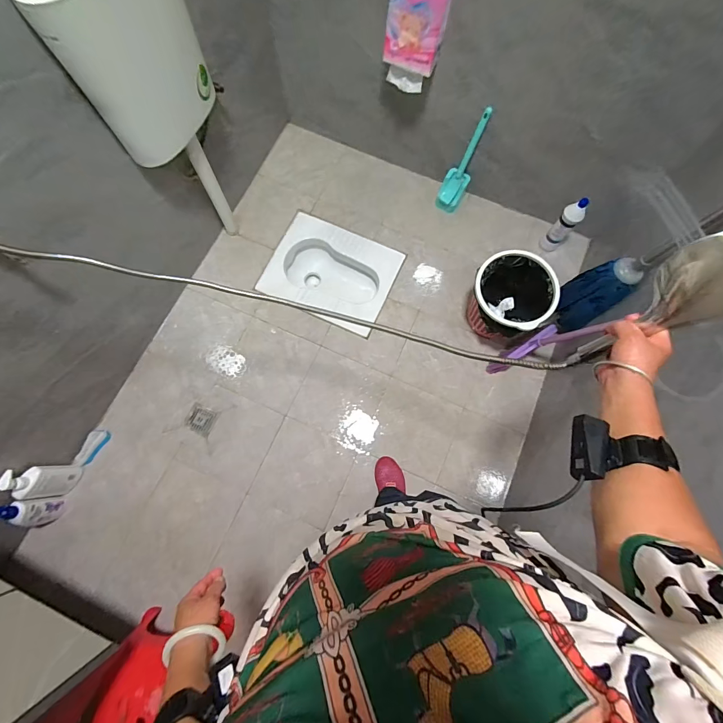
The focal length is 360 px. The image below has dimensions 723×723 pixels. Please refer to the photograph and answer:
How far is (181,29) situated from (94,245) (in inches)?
24.49

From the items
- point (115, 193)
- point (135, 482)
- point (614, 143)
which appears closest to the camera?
point (115, 193)

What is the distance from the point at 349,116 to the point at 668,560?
71.67 inches

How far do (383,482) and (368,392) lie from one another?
13.34 inches

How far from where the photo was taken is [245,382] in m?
1.42

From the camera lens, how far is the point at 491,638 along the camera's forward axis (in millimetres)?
186

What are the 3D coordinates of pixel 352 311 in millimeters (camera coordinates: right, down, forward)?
(-39, -211, 1503)

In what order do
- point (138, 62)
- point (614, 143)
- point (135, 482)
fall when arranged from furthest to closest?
point (135, 482), point (614, 143), point (138, 62)

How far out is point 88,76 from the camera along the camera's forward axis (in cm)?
80.5

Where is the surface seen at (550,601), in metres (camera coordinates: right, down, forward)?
(0.104, 0.132, 0.196)

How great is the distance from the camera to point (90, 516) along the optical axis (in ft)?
4.21

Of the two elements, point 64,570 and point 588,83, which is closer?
point 588,83

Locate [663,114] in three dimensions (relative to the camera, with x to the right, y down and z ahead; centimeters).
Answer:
(87.3, -71.5, 102.9)

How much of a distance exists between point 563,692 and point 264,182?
1.82 meters

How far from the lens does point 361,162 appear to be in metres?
1.67

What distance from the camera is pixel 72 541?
1251 mm

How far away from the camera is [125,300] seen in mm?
1306

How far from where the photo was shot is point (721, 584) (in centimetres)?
20.6

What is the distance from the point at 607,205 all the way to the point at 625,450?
130.0cm

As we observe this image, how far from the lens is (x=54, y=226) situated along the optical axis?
93.7 centimetres

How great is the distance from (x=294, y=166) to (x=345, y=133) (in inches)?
10.89

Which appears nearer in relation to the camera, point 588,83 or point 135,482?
point 588,83
